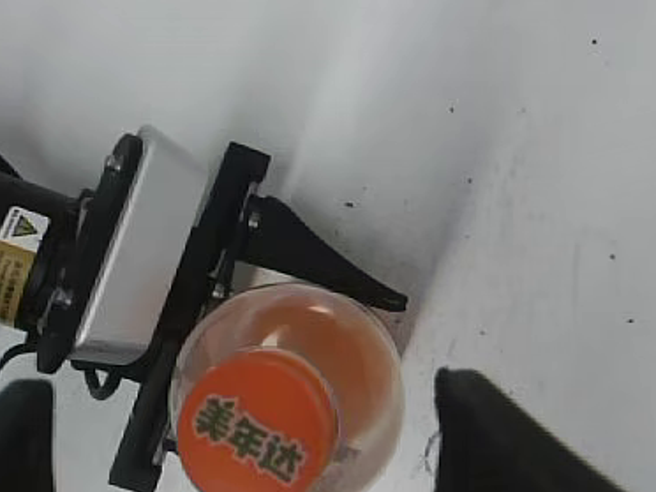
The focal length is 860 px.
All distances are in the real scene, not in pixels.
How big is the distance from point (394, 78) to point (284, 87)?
0.05 m

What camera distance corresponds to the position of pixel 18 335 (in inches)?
16.19

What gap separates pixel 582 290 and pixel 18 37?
29.2cm

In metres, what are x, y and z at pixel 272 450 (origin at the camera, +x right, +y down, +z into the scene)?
(-0.011, 0.040, 0.168)

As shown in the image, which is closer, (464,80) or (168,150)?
(168,150)

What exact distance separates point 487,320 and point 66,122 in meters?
0.22

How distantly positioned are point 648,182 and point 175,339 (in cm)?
21.7

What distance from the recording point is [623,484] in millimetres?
385

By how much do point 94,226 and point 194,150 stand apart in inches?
5.95

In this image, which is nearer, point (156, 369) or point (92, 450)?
point (156, 369)

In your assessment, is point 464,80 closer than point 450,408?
No

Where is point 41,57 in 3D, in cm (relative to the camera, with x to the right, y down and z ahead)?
(-14.1, -9.3, 41.8)

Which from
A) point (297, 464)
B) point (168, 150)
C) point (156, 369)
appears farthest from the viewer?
point (156, 369)

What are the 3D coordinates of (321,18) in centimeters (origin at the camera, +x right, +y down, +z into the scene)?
(-0.3, -10.6, 40.7)

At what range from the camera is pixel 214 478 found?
0.17 m

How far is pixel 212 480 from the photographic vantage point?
16.7cm

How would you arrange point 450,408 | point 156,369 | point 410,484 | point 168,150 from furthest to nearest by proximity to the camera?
point 410,484 > point 156,369 > point 168,150 > point 450,408

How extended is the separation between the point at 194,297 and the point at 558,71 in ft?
0.64

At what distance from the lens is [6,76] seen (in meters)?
0.42

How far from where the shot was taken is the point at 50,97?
417 mm

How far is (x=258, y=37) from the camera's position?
40.9 centimetres

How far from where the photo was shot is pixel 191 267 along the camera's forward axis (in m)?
0.33

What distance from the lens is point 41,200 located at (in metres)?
0.32
